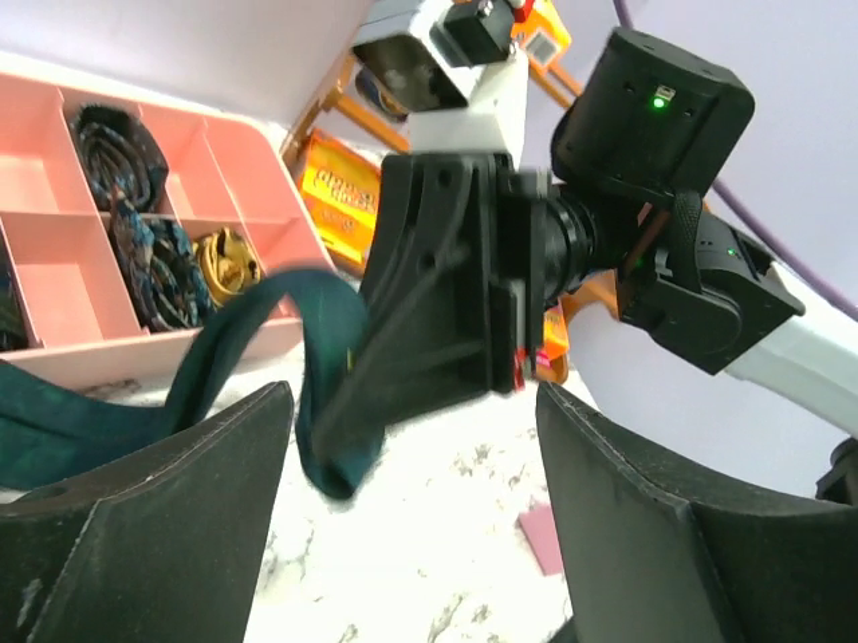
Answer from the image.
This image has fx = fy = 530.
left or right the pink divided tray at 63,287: left
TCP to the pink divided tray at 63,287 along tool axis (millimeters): 204
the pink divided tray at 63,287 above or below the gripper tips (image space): above
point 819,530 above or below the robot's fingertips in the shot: below
